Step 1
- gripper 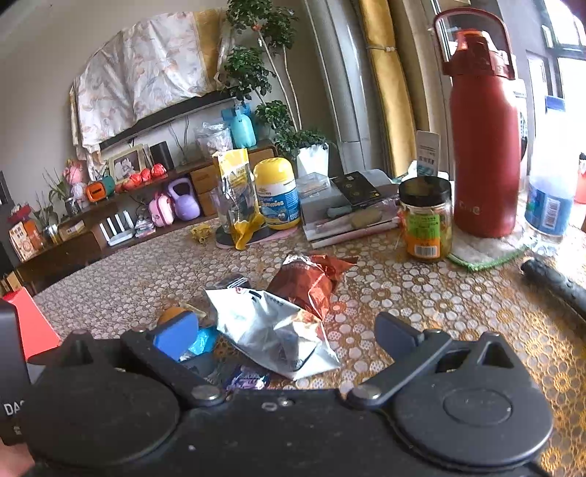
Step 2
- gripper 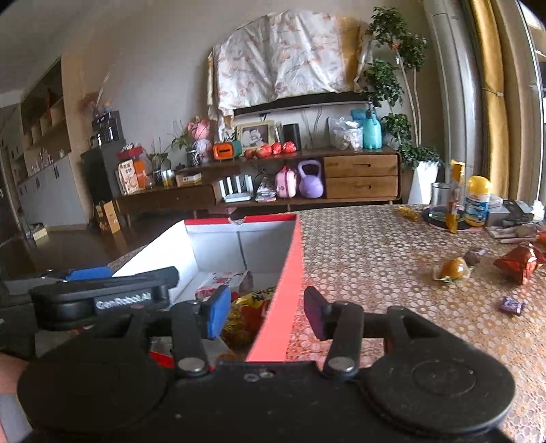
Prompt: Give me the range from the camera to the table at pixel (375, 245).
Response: About 45.1 cm

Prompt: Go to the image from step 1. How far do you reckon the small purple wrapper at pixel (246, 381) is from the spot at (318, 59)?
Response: About 161.3 cm

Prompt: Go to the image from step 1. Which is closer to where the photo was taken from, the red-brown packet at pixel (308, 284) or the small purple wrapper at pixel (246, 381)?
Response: The small purple wrapper

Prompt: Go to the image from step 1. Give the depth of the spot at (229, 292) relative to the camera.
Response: About 22.4 cm

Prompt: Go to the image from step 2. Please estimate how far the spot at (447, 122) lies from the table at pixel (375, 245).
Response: About 143.1 cm

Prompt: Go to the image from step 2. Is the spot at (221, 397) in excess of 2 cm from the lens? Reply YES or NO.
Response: YES

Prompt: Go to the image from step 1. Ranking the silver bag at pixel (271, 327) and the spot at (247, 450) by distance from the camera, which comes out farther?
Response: The silver bag at pixel (271, 327)

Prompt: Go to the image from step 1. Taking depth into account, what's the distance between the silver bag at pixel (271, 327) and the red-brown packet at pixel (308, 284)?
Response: About 4.8 cm

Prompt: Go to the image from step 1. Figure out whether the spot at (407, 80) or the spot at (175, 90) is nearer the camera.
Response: The spot at (407, 80)

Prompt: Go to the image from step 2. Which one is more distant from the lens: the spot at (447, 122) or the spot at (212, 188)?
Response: The spot at (212, 188)

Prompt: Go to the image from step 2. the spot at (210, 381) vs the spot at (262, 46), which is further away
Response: The spot at (262, 46)

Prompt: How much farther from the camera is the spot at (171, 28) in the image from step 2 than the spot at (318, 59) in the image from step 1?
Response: 31.6 cm

